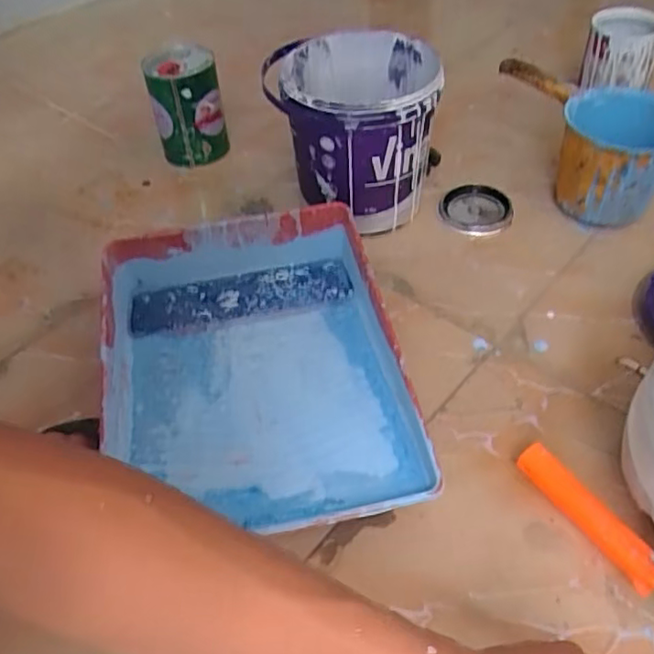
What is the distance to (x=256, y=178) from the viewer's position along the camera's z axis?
947 mm

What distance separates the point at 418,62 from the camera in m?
0.786

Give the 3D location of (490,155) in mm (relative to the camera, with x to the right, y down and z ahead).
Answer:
(252, -264, 958)

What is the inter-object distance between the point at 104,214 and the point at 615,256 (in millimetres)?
667

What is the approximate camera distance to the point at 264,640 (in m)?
0.288

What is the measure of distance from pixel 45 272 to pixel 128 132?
328 mm

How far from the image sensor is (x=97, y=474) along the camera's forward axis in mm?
285

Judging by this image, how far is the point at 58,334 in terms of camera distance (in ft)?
2.328

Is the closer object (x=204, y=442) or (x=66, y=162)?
(x=204, y=442)

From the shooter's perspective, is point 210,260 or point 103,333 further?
point 210,260

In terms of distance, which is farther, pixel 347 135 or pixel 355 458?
pixel 347 135

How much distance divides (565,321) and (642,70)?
1.552 ft

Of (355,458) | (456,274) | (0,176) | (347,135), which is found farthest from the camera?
(0,176)

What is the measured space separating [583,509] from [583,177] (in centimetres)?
41.2

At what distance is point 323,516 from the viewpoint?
0.500 meters

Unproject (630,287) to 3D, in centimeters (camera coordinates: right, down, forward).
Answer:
(34.8, -4.6, 71.4)

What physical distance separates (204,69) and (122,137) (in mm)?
230

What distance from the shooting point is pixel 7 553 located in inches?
10.22

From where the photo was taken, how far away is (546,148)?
0.900 meters

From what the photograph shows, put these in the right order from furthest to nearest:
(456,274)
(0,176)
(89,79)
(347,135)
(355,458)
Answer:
(89,79), (0,176), (456,274), (347,135), (355,458)

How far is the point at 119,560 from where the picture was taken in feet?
0.894

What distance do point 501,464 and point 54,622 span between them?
416 millimetres

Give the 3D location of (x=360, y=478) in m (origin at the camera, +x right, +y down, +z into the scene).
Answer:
(0.029, 0.130, 0.533)
